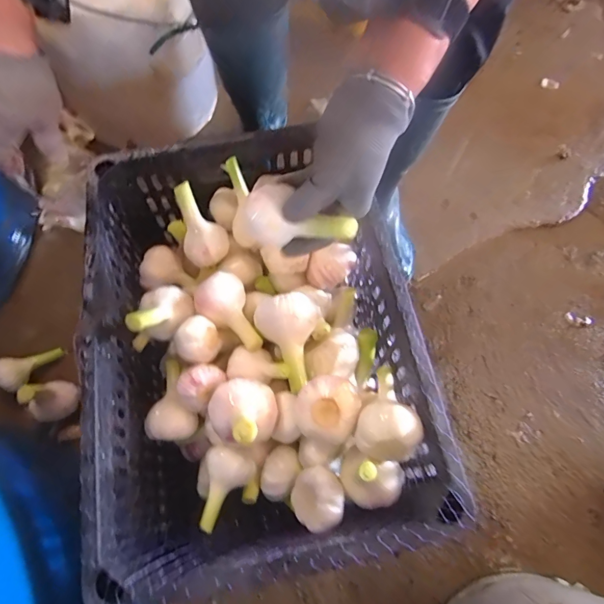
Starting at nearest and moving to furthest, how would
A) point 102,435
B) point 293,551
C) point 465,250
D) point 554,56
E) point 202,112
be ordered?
point 293,551 < point 102,435 < point 465,250 < point 202,112 < point 554,56

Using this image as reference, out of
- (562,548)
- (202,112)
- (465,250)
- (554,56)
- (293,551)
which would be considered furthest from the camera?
(554,56)

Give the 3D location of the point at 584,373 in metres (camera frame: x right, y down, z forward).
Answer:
(0.410, 0.106, 0.590)

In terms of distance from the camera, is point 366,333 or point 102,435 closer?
point 102,435

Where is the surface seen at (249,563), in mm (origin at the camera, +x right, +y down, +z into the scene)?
(-40, 198, 294)

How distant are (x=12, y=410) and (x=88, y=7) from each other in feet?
1.744

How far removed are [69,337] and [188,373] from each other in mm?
323

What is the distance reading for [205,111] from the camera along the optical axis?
2.509 ft

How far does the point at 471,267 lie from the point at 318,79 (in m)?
0.471

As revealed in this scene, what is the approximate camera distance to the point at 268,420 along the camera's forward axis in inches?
15.05

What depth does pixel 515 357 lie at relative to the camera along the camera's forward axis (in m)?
0.595

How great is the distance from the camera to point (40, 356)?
1.903 feet

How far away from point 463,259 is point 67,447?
652 mm

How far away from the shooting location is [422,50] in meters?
0.289

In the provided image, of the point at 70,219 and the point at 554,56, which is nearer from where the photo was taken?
the point at 70,219

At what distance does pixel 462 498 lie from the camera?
1.000ft

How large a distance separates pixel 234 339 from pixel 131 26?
0.448 meters

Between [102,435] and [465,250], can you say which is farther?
[465,250]

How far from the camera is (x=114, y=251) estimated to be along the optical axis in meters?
0.438

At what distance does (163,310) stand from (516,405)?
486mm

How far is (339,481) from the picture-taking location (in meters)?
0.372

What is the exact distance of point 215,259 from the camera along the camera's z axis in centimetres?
46.7

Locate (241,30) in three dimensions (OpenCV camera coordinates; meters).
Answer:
(-0.078, -0.347, 0.536)
